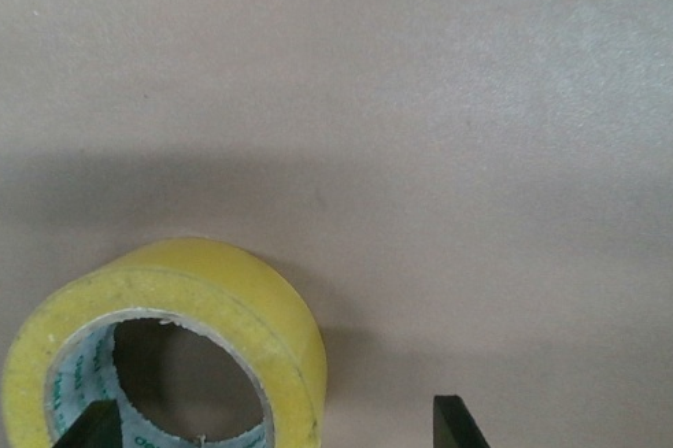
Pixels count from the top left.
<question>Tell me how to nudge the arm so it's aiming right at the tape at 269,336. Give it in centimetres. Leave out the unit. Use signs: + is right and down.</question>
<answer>(-0.2, -2.3)</answer>
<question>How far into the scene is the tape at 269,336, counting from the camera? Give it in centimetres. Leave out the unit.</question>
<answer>16.0</answer>
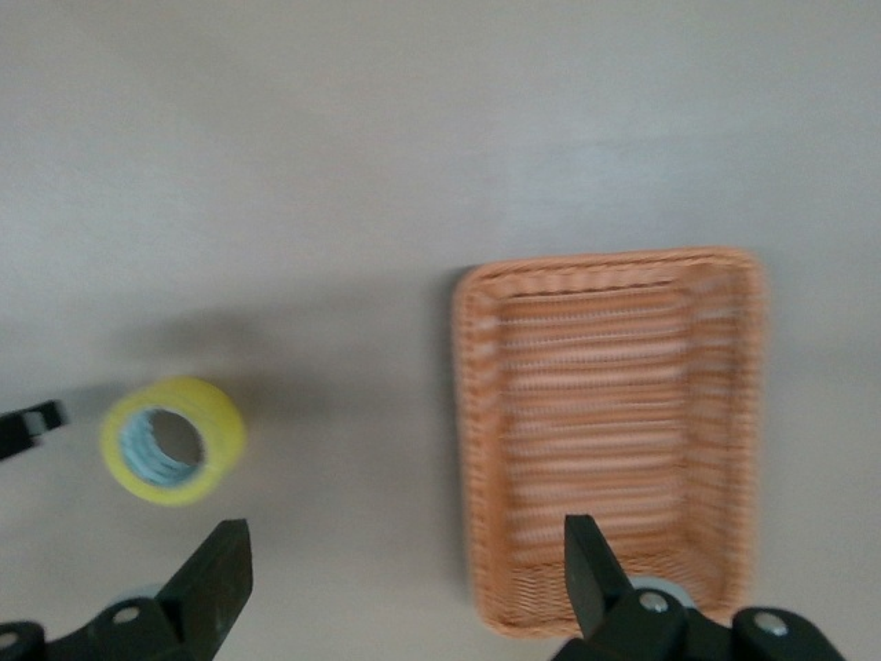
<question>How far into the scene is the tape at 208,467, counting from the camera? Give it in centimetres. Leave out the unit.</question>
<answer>46.1</answer>
